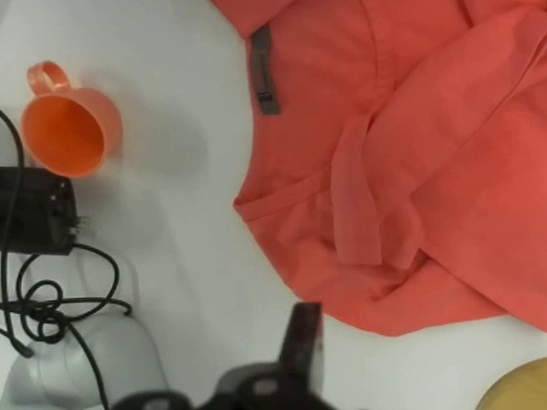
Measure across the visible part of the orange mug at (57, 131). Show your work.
True size ≈ 6.1 cm
Opposite edges: (39, 162), (85, 87)
Size in pixels = sqrt((85 - 39)^2 + (162 - 87)^2) = 88 px
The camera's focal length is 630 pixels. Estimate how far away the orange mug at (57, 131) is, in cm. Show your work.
Distance = focal length * true size / size in pixels = 630 * 6.1 / 88 = 43.7 cm
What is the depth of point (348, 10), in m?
0.405
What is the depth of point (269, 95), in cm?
43.2
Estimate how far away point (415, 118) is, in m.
0.386
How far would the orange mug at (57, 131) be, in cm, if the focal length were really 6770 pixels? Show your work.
Distance = focal length * true size / size in pixels = 6770 * 6.1 / 88 = 469.3 cm
